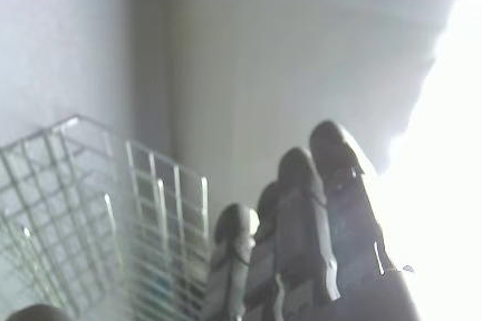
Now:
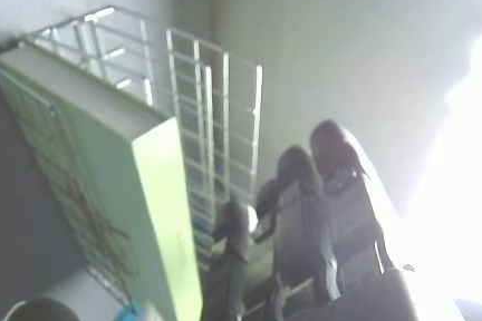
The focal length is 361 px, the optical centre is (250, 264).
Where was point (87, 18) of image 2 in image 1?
[55, 129]
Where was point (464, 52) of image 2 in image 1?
[383, 150]
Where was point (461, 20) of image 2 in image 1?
[378, 125]
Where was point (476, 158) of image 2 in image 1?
[403, 232]
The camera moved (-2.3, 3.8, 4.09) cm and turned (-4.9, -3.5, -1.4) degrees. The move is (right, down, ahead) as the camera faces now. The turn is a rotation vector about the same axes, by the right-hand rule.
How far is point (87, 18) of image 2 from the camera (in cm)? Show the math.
In image 1: (55, 129)
Lens distortion: small
Without the rotation = (55, 129) rotated by (4.9, 3.5, 1.4) degrees = (80, 93)
Disparity in y = 93 - 18 = 75 px
Pixels from centre = 93 - 264 = -171 px
Depth = (focal length * move down - pixels from centre * move ahead) / disparity = (361 * 3.8 - (-171) * 4.09) / 75 = (1371.8 - (-699.39)) / 75 = 2071.19 / 75 = 27.6 cm
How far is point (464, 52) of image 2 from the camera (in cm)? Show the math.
In image 1: (383, 150)
Lens distortion: small
Without the rotation = (383, 150) rotated by (4.9, 3.5, 1.4) degrees = (417, 115)
Disparity in y = 115 - 52 = 63 px
Pixels from centre = 115 - 264 = -149 px
Depth = (focal length * move down - pixels from centre * move ahead) / disparity = (361 * 3.8 - (-149) * 4.09) / 63 = (1371.8 - (-609.41)) / 63 = 1981.21 / 63 = 31.4 cm
